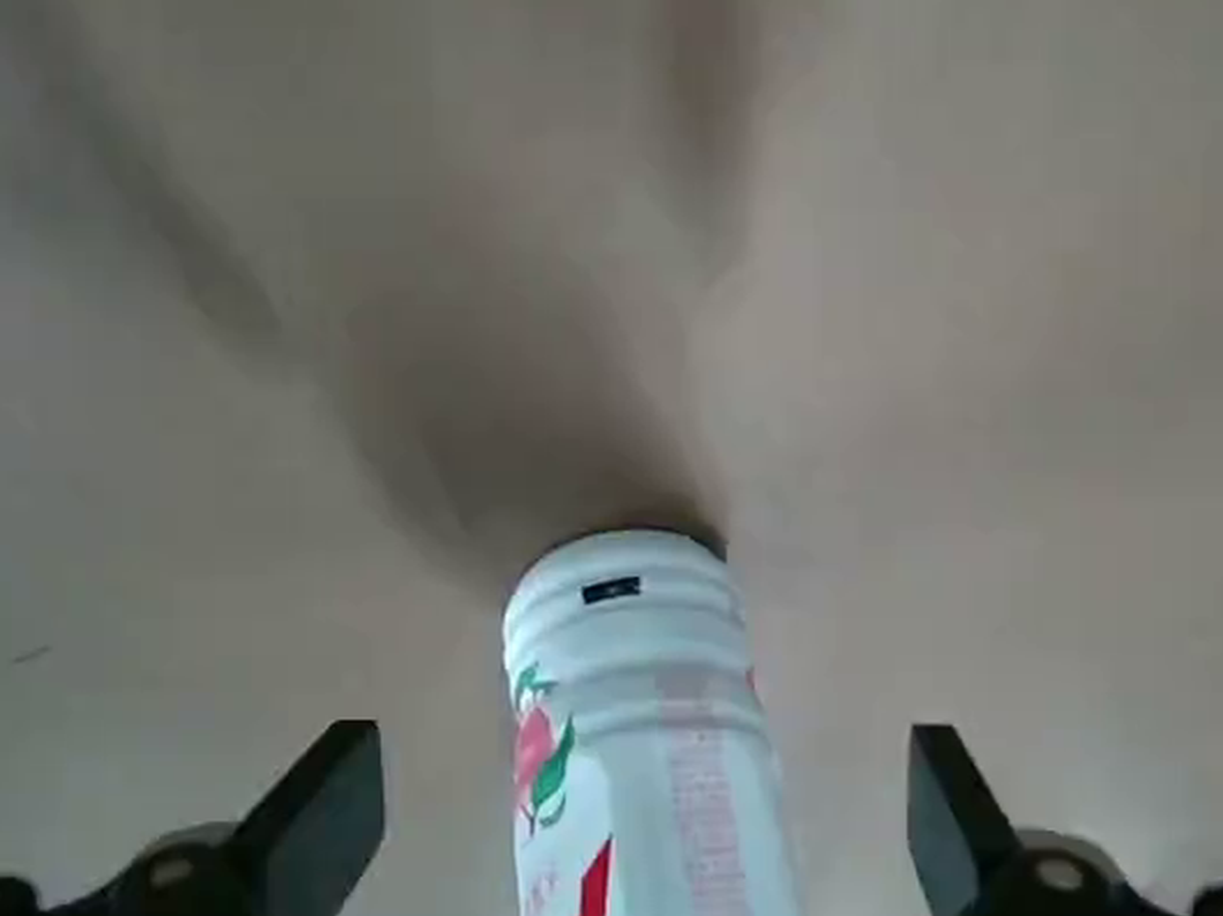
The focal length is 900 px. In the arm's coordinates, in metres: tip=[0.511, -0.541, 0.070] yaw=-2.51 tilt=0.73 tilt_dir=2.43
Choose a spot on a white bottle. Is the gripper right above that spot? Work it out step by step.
White bottle: at (651, 806)
Spot straight below the gripper: (600, 431)
Gap right in the picture: about -0.002 m
Gap up in the picture: about -0.036 m
Picture right, in the arm's axes = (cos(yaw), sin(yaw)) = (cos(-2.51), sin(-2.51)) = (-0.807, -0.590)
Picture up, in the arm's axes = (-sin(yaw), cos(yaw)) = (0.590, -0.807)
Move = gap right * picture right + gap up * picture up = -0.002 * (-0.807, -0.590) + (-0.036) * (0.590, -0.807) = (-0.020, 0.030) m
Goal = tip + move = (0.511, -0.541) + (-0.020, 0.030) = (0.491, -0.511) m
Length of the move = sqrt((-0.020)^2 + 0.030^2) = 0.036 m
Lined up (within 0.02 m)? 0.036 >= 0.02, so no
